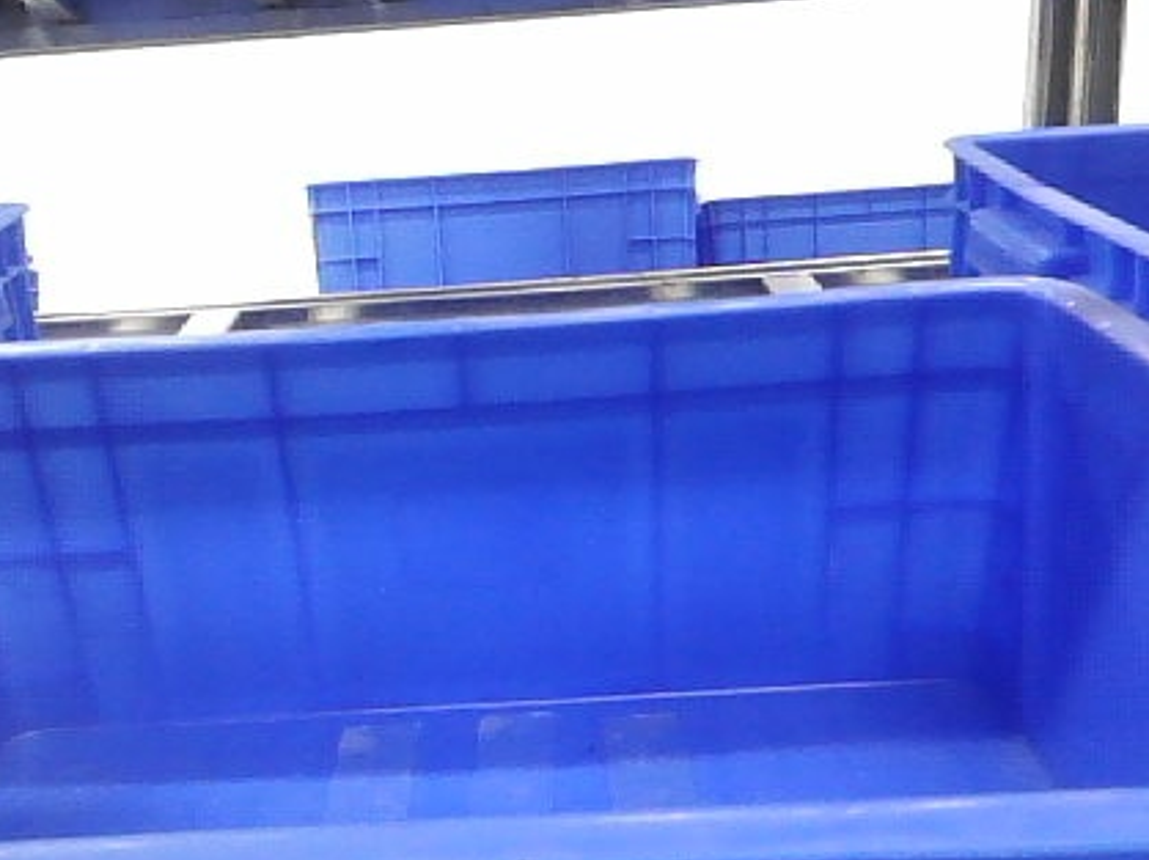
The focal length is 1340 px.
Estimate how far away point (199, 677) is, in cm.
53.5
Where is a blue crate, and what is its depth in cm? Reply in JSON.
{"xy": [600, 215], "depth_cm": 143.5}
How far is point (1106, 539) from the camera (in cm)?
42.1
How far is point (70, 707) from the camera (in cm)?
54.1
